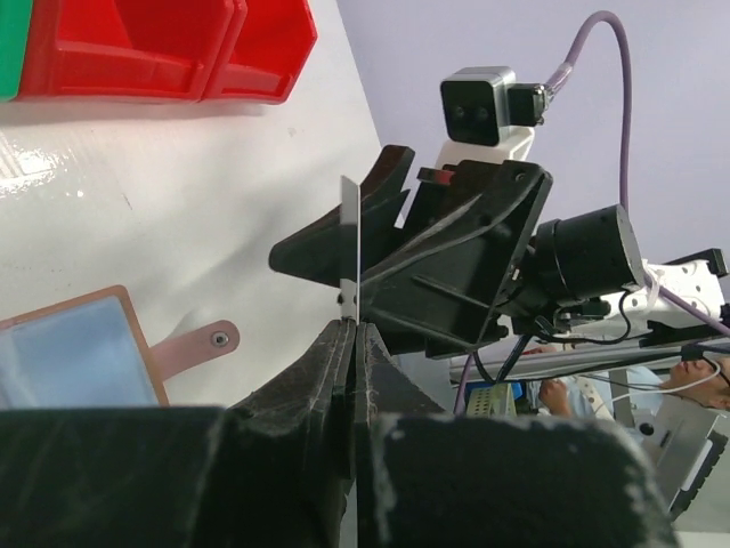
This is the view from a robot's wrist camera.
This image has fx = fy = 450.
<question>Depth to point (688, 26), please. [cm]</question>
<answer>58.5 cm</answer>
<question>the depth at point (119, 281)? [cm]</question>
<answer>24.9 cm</answer>
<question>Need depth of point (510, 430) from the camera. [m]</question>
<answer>0.033 m</answer>
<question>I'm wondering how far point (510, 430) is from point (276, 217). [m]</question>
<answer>0.393 m</answer>
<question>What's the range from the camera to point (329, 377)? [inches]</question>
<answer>3.7 in</answer>
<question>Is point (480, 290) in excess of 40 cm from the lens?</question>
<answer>no</answer>
